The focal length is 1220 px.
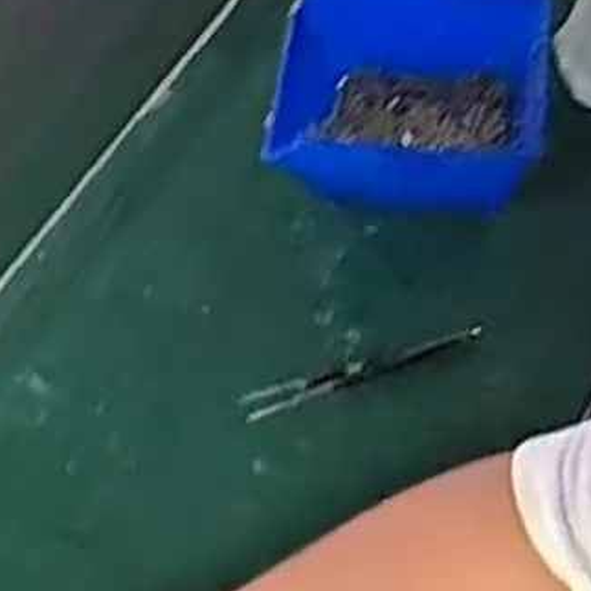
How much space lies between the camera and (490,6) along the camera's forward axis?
26.62 inches

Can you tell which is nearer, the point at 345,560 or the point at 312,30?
the point at 345,560

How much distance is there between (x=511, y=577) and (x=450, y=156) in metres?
0.320

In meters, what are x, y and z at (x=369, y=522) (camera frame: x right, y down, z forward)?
(0.029, 0.087, 0.466)

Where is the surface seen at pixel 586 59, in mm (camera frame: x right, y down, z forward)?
(163, -132, 679)

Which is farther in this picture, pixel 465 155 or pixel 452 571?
pixel 465 155

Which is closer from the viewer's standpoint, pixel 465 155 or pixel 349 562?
pixel 349 562

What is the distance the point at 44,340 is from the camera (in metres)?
0.600

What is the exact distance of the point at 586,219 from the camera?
75.4cm

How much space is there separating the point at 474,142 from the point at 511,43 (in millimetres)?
60

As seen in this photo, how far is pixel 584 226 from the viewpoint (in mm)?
760

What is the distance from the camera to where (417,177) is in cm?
72.5

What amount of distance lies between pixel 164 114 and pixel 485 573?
349mm

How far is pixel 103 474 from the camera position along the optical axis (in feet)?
1.998

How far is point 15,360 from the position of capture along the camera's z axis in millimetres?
580

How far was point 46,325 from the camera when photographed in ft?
1.973

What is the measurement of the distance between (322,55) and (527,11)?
12.4cm

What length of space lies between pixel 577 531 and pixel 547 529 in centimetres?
1.1

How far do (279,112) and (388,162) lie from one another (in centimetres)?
7.2

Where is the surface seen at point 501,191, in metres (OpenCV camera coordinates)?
(0.125, -0.063, 0.734)

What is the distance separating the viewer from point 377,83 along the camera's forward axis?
0.684 meters
